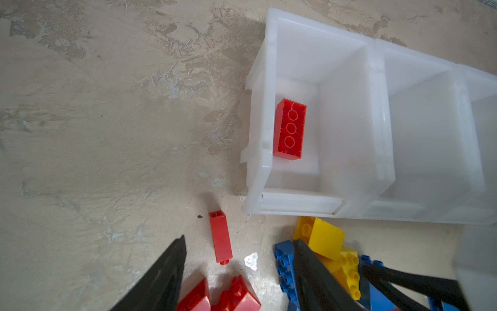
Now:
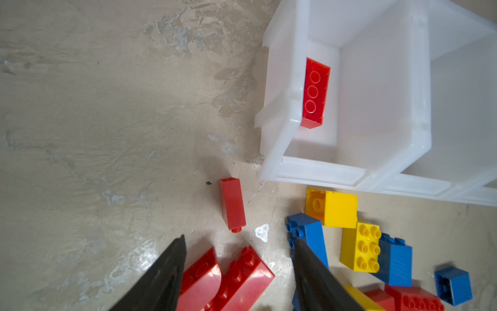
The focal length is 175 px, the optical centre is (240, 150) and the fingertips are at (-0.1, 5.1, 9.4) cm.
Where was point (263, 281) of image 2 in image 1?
[252, 309]
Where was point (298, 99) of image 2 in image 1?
[268, 149]
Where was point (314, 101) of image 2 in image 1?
[293, 136]
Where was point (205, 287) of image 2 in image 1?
out of view
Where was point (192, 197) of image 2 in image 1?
[185, 231]
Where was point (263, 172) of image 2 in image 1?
[246, 207]
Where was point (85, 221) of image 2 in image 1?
[88, 259]
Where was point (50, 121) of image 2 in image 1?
[60, 170]
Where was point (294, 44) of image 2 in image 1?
[264, 99]
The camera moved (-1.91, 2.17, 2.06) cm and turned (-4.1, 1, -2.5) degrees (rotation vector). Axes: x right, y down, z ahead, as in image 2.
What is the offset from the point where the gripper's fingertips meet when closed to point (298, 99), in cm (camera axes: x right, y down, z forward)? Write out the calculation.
Same point in image 1: (268, 149)
Lens distortion: small, but non-square pixels can throw off triangulation
Estimated depth ≈ 11.7 cm
Right of the camera ≈ 3.9 cm
Down from the camera ≈ -3.2 cm
From the fingertips = (right, down, depth) − fingertips = (3.9, -3.2, 11.7) − (-0.1, 5.1, 9.4) = (4.0, -8.3, 2.3) cm
Between the fingers? no
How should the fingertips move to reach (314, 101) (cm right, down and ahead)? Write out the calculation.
Same point in image 1: (293, 136)
Lens distortion: small, but non-square pixels can throw off triangulation
Estimated depth ≈ 19.0 cm
Right of the camera ≈ 8.1 cm
Down from the camera ≈ -5.0 cm
From the fingertips = (right, down, depth) − fingertips = (8.1, -5.0, 19.0) − (-0.1, 5.1, 9.4) = (8.2, -10.1, 9.6) cm
Between the fingers? no
